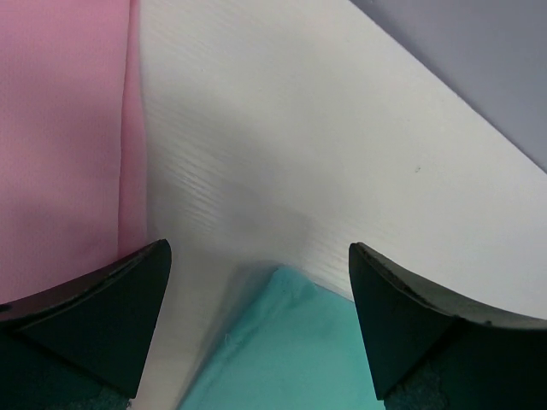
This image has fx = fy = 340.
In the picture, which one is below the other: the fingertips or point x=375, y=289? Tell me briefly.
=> In the picture, point x=375, y=289 is below the fingertips.
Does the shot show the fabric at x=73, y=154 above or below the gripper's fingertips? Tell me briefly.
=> The fabric at x=73, y=154 appears above the gripper's fingertips in the shot.
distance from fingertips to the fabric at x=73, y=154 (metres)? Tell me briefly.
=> About 0.083 metres.
